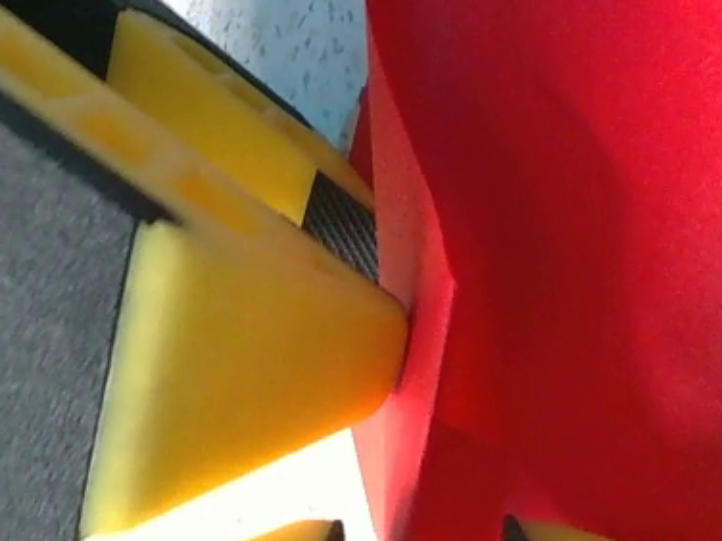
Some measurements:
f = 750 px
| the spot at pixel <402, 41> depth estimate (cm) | 12.1 |
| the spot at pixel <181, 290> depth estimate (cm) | 6.9 |
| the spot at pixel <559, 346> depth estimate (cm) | 9.8 |
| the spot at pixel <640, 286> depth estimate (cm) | 8.8 |
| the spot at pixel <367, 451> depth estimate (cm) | 13.1 |
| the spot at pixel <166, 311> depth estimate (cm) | 6.9 |
